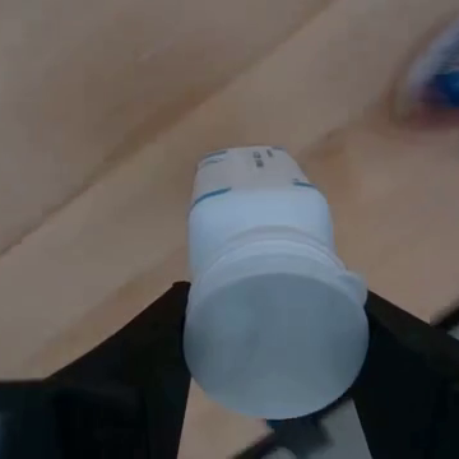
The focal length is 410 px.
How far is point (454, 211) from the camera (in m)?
0.240
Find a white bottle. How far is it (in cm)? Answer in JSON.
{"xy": [274, 332], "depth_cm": 8.0}
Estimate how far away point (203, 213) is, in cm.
10.0
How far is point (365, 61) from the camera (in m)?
0.187
